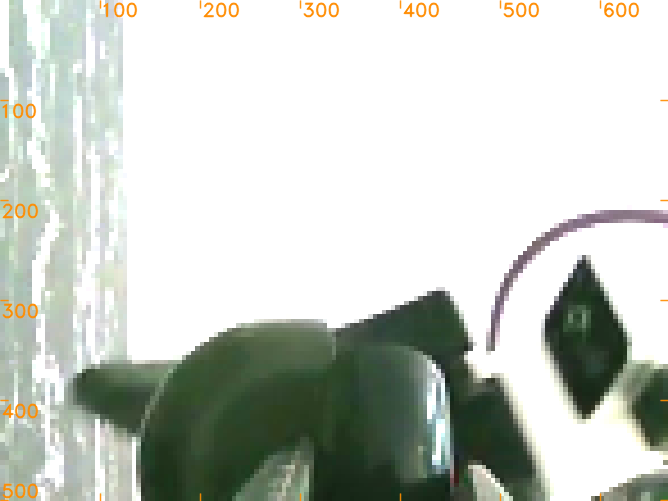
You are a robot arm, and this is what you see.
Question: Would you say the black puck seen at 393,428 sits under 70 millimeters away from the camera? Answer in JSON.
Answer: {"answer": false}

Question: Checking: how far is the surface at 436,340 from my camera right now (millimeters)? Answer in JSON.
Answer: {"answer_mm": 310}

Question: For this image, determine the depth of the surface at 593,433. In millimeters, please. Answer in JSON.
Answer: {"answer_mm": 298}

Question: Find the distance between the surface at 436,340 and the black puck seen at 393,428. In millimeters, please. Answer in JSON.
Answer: {"answer_mm": 176}

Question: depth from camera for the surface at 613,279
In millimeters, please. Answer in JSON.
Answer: {"answer_mm": 295}

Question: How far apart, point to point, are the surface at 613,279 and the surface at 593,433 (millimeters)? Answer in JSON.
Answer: {"answer_mm": 48}

